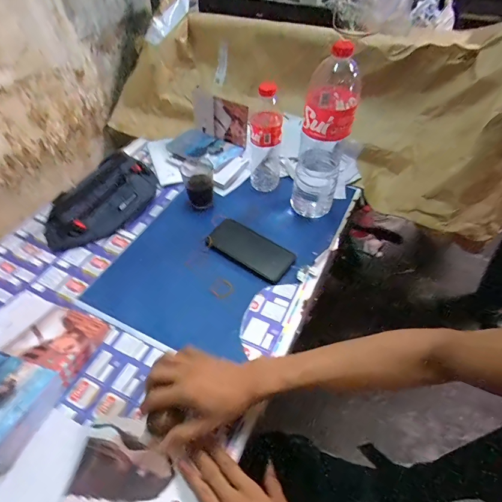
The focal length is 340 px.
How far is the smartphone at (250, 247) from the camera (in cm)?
64.0
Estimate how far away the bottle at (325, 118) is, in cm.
60.8
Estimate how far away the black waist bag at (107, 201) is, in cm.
69.6
